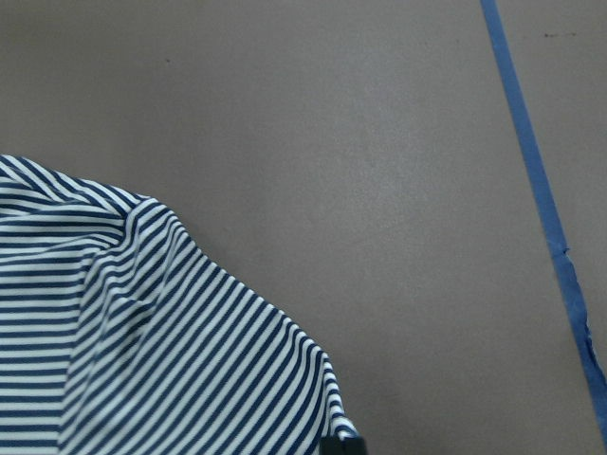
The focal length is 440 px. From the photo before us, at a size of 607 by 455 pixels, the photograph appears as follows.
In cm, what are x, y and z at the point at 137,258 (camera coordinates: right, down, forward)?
(-8.4, 1.6, 22.2)

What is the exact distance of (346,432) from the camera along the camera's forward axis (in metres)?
0.160

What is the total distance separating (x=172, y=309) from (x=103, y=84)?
16.1 centimetres

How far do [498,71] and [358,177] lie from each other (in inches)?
4.66

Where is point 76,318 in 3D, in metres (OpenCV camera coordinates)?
(-0.113, 0.046, 0.217)

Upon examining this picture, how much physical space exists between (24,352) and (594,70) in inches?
14.22

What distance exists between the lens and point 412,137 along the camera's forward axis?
259 mm

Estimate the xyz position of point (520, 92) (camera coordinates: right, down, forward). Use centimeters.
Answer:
(13.2, -8.2, 26.9)

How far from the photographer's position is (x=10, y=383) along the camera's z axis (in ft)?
0.677

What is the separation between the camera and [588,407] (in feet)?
0.655

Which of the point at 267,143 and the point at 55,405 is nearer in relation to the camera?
the point at 55,405

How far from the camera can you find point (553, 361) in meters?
0.208

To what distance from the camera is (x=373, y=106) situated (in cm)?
26.8

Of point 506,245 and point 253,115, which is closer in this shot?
point 506,245

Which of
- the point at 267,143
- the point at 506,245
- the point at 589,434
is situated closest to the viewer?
the point at 589,434

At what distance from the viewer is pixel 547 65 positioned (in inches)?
10.89

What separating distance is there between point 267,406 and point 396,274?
90 millimetres

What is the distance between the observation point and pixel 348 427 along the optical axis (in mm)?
165

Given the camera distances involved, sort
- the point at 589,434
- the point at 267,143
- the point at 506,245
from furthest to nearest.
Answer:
the point at 267,143
the point at 506,245
the point at 589,434

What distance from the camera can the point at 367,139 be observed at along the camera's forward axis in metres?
0.259

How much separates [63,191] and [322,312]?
160 millimetres

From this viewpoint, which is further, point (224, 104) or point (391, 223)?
point (224, 104)
